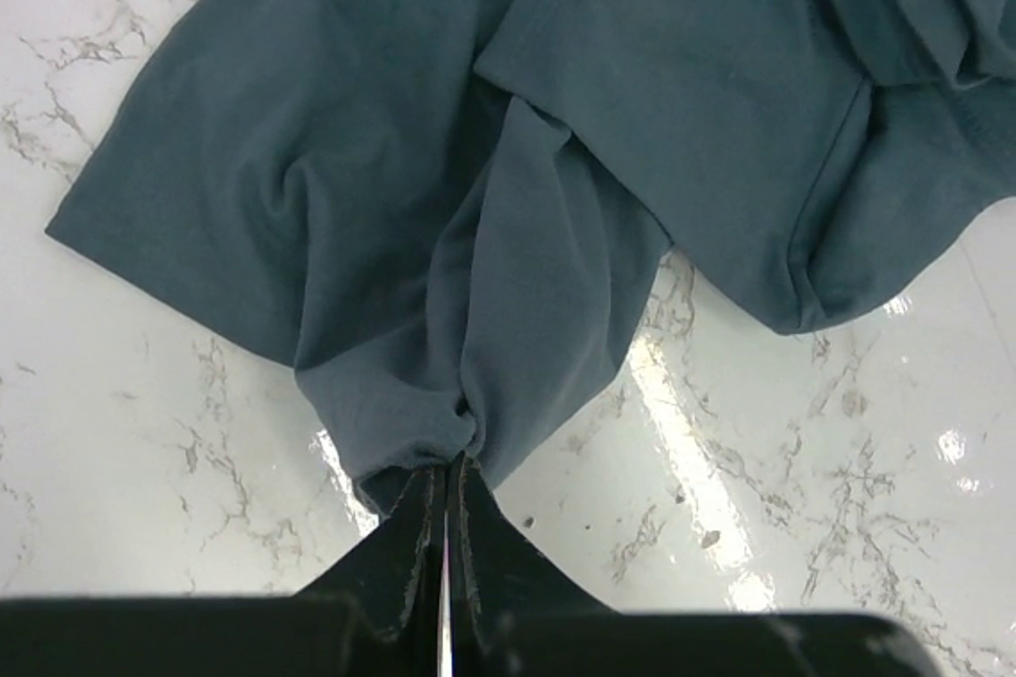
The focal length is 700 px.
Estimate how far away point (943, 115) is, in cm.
29.8
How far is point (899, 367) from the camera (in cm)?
32.8
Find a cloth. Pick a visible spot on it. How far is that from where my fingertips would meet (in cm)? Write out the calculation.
Where the fingertips would meet: at (447, 474), depth: about 14.9 cm
Cloth: at (415, 174), depth: about 29.6 cm
Forward = object depth - fingertip depth = 29.6 - 14.9 = 14.7 cm
Right of the fingertips: about -1.5 cm
Down from the fingertips: about -10.8 cm
Total distance = sqrt(forward^2 + right^2 + down^2) = sqrt(14.7^2 + (-1.5)^2 + (-10.8)^2) = 18.3 cm
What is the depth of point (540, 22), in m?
0.274
